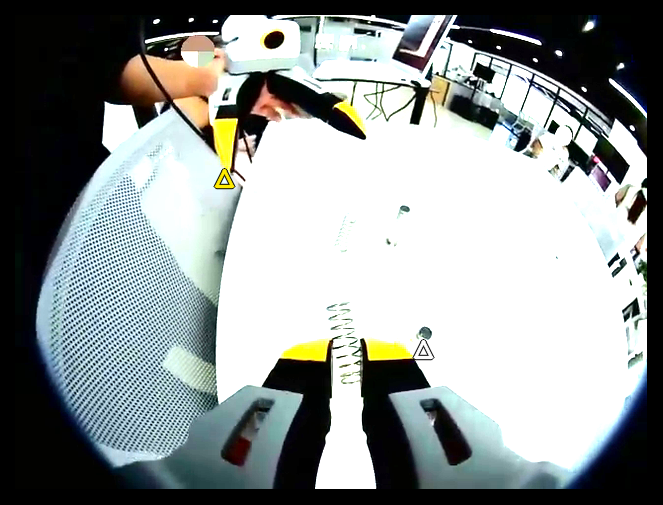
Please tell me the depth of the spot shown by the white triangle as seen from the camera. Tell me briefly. Around 17.5 centimeters.
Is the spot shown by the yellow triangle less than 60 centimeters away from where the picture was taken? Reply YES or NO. YES
